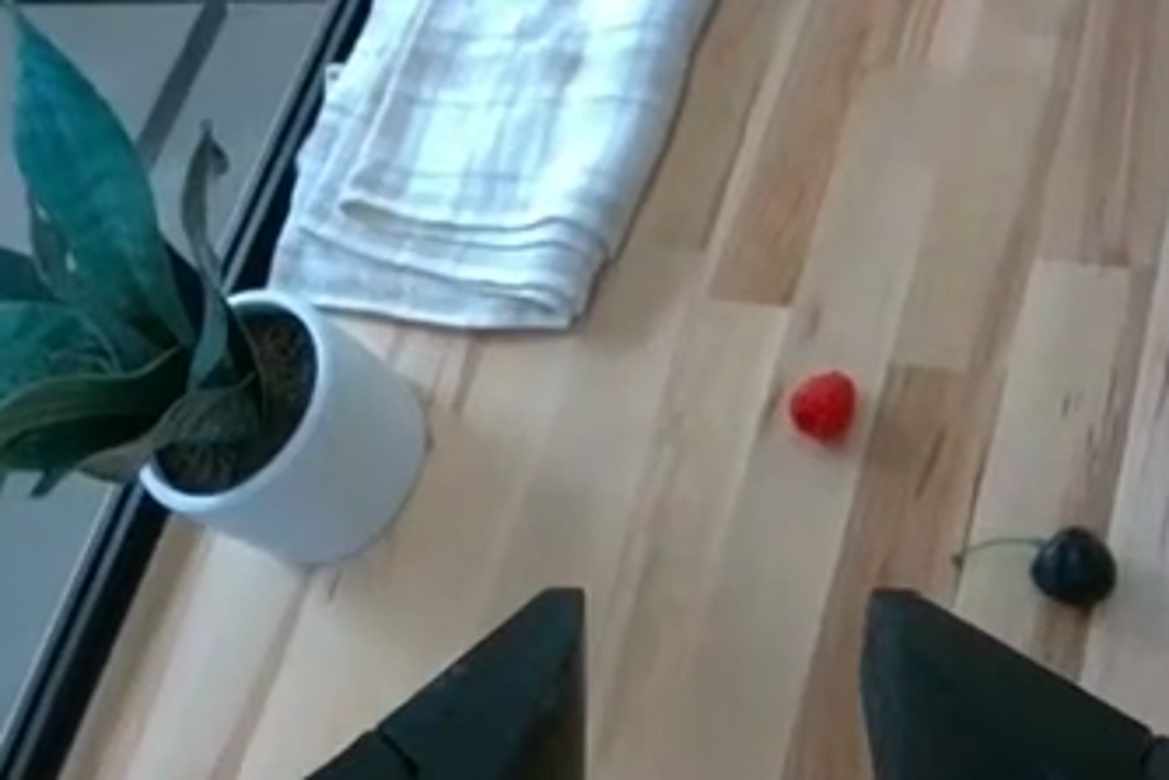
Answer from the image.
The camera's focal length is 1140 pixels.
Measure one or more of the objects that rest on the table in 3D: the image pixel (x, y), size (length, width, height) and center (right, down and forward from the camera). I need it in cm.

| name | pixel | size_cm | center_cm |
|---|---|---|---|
| dark cherry | [1072, 568] | [2.4, 2.2, 2.0] | [16.1, 6.0, 36.1] |
| red raspberry | [820, 407] | [2.3, 2.1, 1.6] | [9.2, 0.8, 42.4] |

